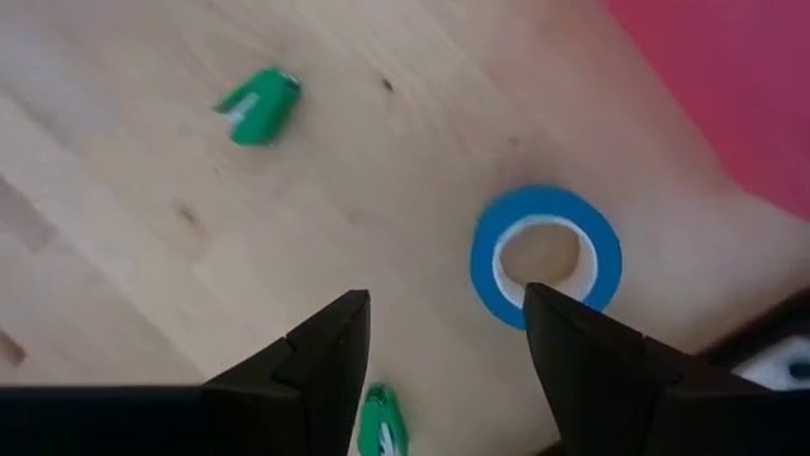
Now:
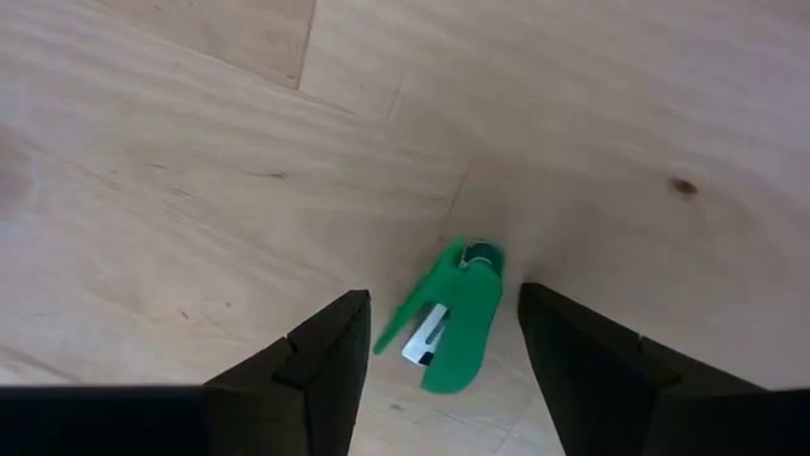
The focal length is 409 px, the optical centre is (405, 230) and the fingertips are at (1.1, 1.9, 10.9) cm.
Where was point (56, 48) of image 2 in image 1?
out of view
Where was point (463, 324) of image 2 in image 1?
[260, 107]
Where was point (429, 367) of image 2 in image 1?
[238, 128]
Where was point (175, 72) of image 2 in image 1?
out of view
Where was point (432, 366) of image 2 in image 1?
[240, 128]
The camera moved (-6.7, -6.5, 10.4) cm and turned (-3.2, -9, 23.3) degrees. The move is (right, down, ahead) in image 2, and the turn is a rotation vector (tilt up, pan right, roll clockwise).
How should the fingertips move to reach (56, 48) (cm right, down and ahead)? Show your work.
In image 1: out of view, so can't triangulate
Depth by eye: about 10.3 cm
Right of the camera = (x - centre x) * depth / focal length = (56 - 405) * 10.3 / 409 = -8.8 cm
Down from the camera = (y - centre y) * depth / focal length = (48 - 230) * 10.3 / 409 = -4.6 cm
From the fingertips = (right, down, depth) - fingertips = (-8.8, -4.6, 10.3) - (1.1, 1.9, 10.9) = (-9.9, -6.5, -0.6) cm
Would closing now pinch that exact spot? no
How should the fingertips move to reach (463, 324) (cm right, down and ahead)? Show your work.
In image 1: (260, 107)
Lens distortion: small
With the camera's turn undone = (260, 107) rotated by (3.2, 9, -23.3) degrees = (287, 142)
Shift in y = 142 - 324 = -182 px
Pixels from centre = 142 - 230 = -88 px
Depth = (focal length * move down - pixels from centre * move ahead) / shift = (409 * (-6.5) - (-88) * 10.4) / (-182) = (-2658.5 - (-915.2)) / (-182) = -1743.3 / (-182) = 9.6 cm
Right of the camera = (x - centre x) * depth / focal length = (463 - 405) * 9.6 / 409 = 1.4 cm
Down from the camera = (y - centre y) * depth / focal length = (324 - 230) * 9.6 / 409 = 2.2 cm
From the fingertips = (right, down, depth) - fingertips = (1.4, 2.2, 9.6) - (1.1, 1.9, 10.9) = (0.3, 0.3, -1.3) cm
Would closing now pinch that exact spot? yes
